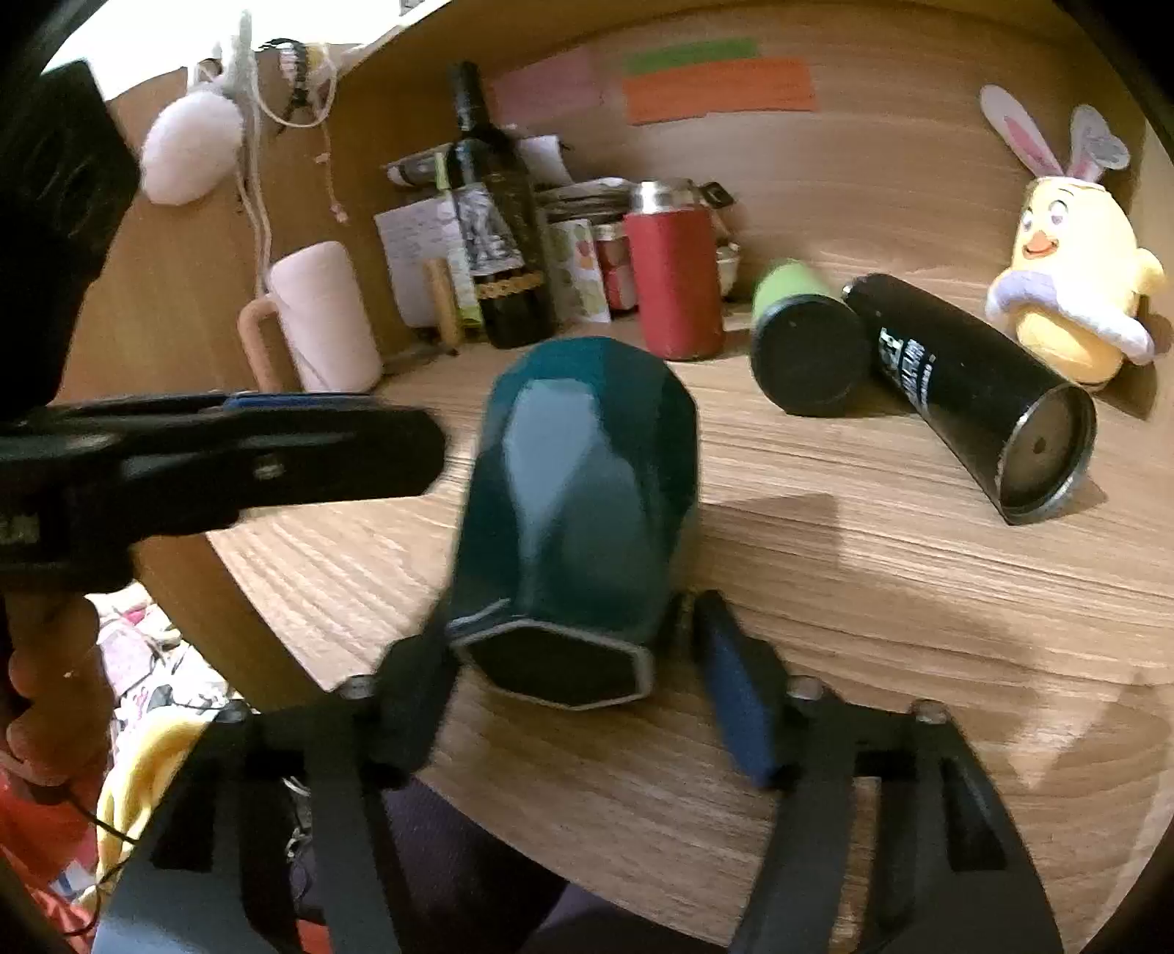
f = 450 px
Q: In the robot's view, is the dark teal faceted cup wider than 2.1 centimeters? Yes or no?
A: Yes
Q: To get to the dark teal faceted cup, which way along the depth axis does the pink mug move, closer to the camera or farther from it?
A: Closer
Q: Vertically in the image, from the pink mug to the dark teal faceted cup: up or down?
A: Down
